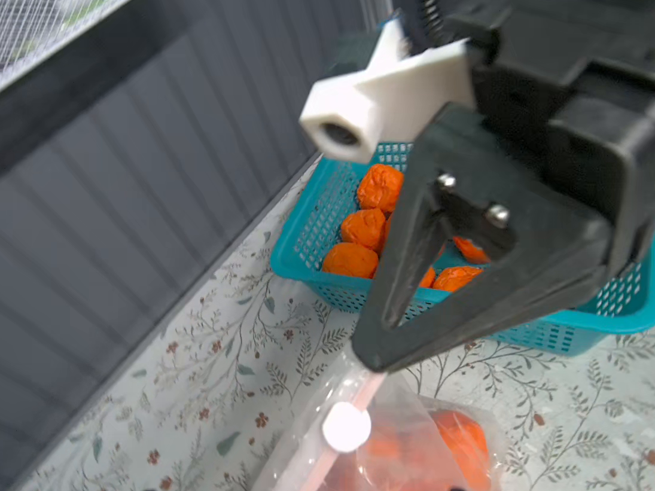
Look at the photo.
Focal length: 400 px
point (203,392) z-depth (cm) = 49.4
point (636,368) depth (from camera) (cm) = 37.5
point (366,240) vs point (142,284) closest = point (366,240)
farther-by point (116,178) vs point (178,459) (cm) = 8.7
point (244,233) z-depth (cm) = 68.2
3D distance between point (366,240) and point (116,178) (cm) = 34.1
